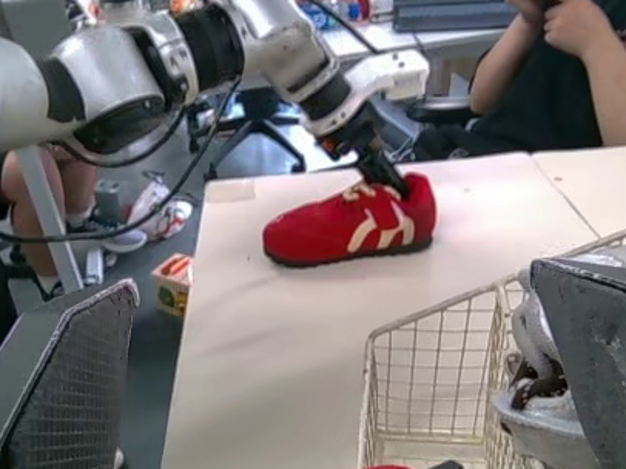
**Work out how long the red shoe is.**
Approximately 0.16m

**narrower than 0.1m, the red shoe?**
Yes

